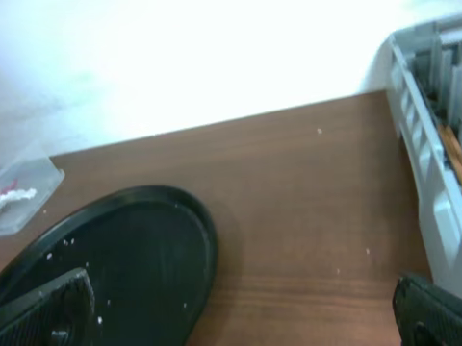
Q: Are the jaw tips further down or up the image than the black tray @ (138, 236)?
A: The jaw tips are further down in the image.
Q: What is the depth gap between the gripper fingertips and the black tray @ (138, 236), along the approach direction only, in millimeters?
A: Something like 309 mm.
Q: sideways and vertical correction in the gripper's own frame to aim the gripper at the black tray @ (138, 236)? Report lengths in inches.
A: It's 6.0 in to the left and 8.2 in down in the gripper's frame.
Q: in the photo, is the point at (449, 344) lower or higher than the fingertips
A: In the photo, the point at (449, 344) appears lower than the fingertips.
